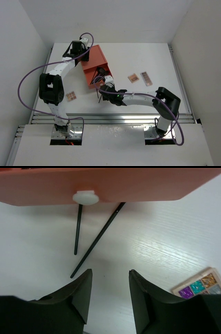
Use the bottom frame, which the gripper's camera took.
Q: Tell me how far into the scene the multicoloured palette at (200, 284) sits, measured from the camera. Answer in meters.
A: 0.204
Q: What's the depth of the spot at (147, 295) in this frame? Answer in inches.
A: 3.1
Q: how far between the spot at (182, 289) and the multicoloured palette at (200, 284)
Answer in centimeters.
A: 2.8
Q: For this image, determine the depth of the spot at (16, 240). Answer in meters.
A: 0.228
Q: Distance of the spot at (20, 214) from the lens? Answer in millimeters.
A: 227
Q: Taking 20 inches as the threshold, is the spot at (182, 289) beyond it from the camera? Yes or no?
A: No
